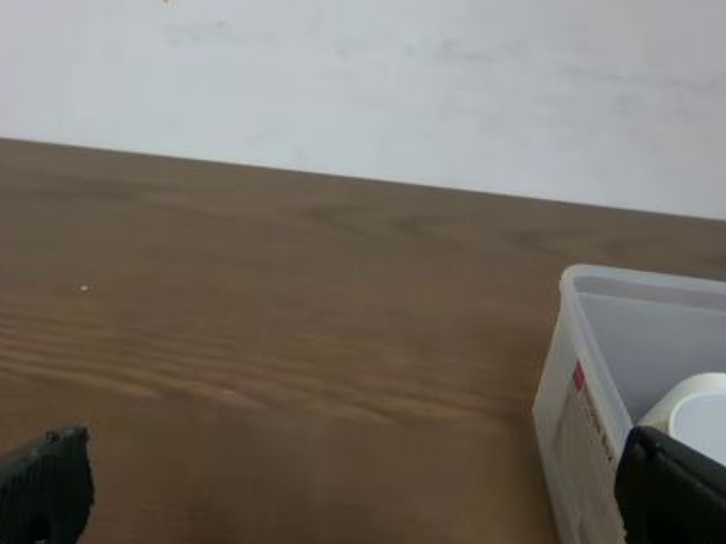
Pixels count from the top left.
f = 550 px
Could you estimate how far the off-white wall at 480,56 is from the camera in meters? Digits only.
0.533
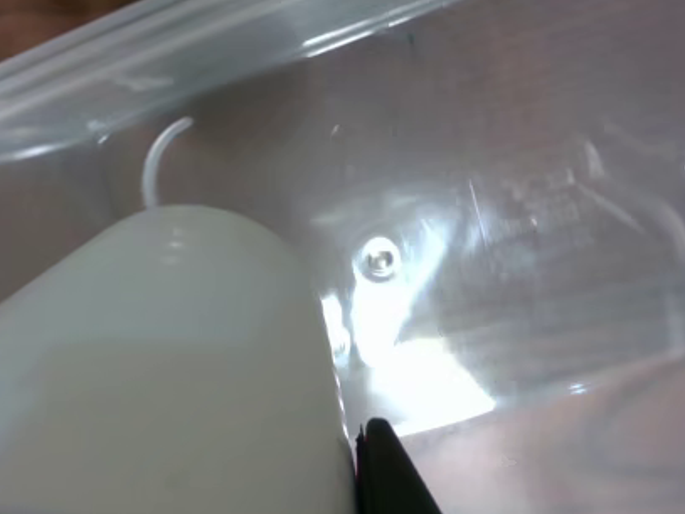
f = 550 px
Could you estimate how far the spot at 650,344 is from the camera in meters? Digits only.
0.223
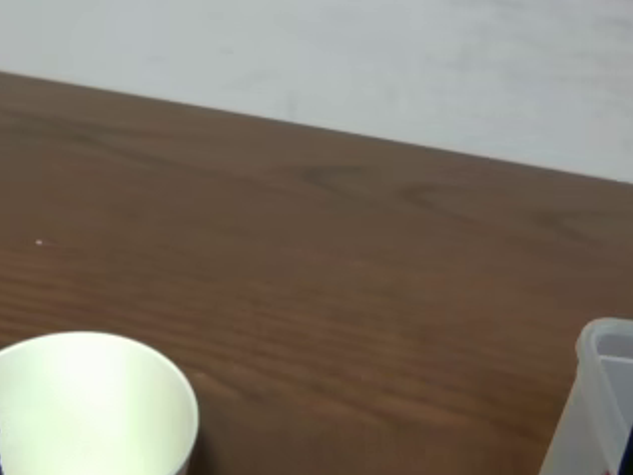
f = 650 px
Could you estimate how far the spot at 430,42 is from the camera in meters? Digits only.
0.553
